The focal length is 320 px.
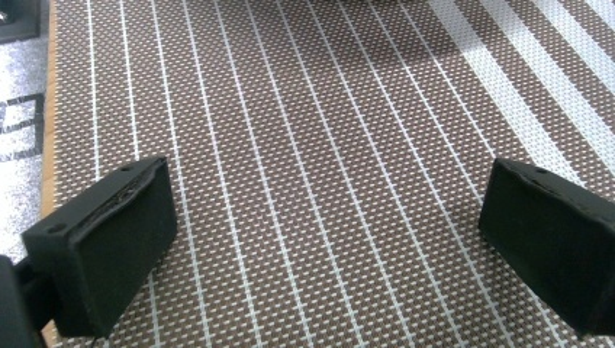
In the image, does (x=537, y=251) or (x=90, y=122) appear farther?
(x=90, y=122)

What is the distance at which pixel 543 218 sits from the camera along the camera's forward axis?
67 mm

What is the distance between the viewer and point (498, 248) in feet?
0.279

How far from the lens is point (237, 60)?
121 mm

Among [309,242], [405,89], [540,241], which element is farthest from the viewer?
[405,89]

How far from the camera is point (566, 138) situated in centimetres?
10.9

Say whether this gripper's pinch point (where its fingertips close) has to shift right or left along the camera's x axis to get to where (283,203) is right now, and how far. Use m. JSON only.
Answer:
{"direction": "left", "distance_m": 0.017}

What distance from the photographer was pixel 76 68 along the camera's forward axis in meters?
0.118

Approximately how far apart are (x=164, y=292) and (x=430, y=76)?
0.116 meters

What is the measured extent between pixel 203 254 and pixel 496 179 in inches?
3.25

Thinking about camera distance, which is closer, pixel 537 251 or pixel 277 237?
pixel 537 251

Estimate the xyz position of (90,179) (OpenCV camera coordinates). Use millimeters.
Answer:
(-69, 2, 100)

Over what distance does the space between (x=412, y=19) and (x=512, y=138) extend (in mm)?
64

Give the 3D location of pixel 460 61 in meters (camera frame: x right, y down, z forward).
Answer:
(0.060, -0.044, 0.123)

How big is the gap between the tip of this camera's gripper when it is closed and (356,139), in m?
0.016

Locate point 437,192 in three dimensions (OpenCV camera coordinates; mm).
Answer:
(41, 6, 101)

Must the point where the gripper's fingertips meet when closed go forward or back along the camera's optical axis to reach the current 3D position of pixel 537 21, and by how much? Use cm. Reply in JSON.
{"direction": "forward", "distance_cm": 2.1}

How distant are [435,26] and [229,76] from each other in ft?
0.285

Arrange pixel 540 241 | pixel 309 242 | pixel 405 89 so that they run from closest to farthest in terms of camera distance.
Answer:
pixel 540 241 → pixel 309 242 → pixel 405 89

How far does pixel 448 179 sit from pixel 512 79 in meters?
0.053

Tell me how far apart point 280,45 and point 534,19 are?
10.9 cm

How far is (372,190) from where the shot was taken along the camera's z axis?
10.0 centimetres

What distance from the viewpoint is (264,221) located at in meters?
0.096

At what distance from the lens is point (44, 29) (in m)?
0.974

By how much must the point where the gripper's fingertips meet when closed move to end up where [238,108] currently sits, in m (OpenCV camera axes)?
(-0.034, -0.026, 0.000)

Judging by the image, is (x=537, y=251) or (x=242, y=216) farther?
(x=242, y=216)

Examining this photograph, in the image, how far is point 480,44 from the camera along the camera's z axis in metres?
0.127
